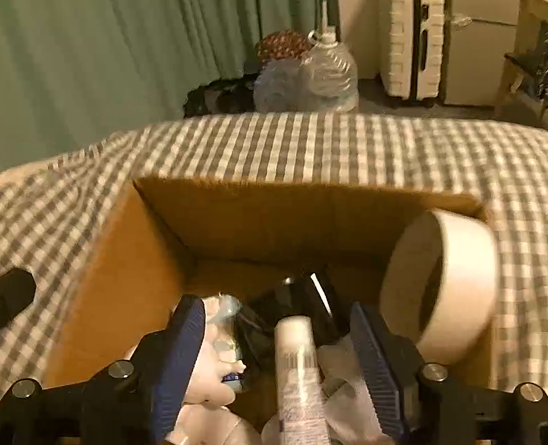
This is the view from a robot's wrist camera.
<question>Compare the open cardboard box seen at 122,265 with the spot at pixel 379,144: which one is closer to the camera? Tell me briefly. If it isn't there, say 'skip'.</question>
<answer>Should be the open cardboard box seen at 122,265.</answer>
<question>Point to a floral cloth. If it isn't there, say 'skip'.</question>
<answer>skip</answer>
<question>What's the 3D distance the spot at pixel 522,238 to the spot at pixel 130,6? Tell me briefly.</question>
<answer>159.6 centimeters or so.</answer>
